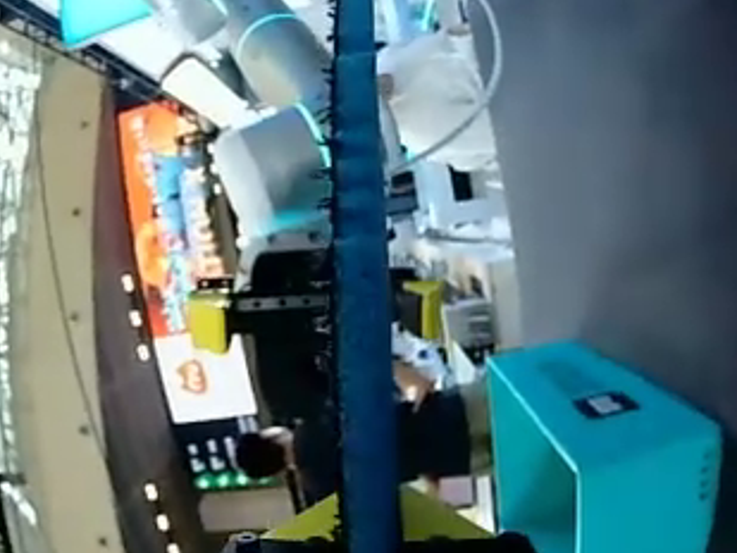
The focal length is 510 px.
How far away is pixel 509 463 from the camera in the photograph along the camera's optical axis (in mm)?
705

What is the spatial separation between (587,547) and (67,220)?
612.9cm

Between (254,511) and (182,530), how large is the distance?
115.9 centimetres

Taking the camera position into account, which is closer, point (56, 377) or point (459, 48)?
point (459, 48)

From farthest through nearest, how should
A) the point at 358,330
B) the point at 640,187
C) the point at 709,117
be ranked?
the point at 640,187, the point at 709,117, the point at 358,330

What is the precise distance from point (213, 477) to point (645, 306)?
747.0 centimetres

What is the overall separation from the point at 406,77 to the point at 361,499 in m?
1.419

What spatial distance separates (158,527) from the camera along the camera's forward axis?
5.767 m

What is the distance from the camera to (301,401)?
1.055ft

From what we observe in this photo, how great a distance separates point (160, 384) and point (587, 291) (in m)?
6.925

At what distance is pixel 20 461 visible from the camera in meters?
4.133

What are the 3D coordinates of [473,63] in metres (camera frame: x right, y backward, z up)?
(0.291, -1.314, 0.604)

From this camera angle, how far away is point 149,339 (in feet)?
21.128

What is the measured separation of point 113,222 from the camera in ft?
19.597

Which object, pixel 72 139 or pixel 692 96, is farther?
pixel 72 139

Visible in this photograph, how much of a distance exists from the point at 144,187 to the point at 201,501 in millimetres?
4653

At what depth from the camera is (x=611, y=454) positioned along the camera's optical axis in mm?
345

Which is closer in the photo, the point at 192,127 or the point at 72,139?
the point at 72,139

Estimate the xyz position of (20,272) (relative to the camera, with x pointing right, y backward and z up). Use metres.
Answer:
(-3.796, -4.557, 0.071)

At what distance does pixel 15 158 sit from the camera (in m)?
4.429

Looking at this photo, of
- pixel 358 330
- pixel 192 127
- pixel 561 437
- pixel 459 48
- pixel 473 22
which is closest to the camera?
pixel 358 330

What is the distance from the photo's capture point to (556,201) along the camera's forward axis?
67.6cm

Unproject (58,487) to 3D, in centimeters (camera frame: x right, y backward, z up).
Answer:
(-347.8, -449.1, -230.4)
